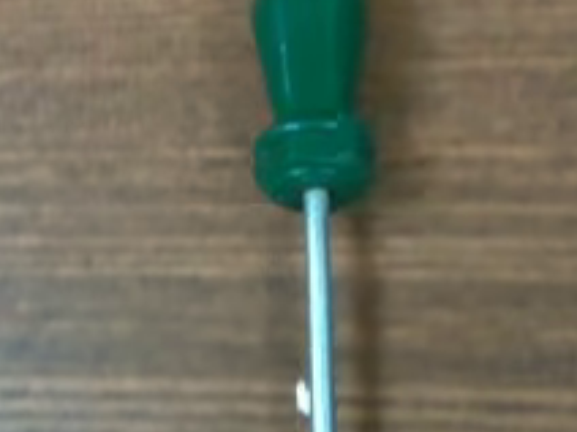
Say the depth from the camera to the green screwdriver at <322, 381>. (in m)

0.105 meters.

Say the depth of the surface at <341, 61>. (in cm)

11.9 centimeters.

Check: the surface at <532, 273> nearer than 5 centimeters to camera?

No.

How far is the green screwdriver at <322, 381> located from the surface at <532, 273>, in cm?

3.1 centimeters.

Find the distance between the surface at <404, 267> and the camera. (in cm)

11.6 centimeters.

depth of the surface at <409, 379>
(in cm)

11.0 centimeters.

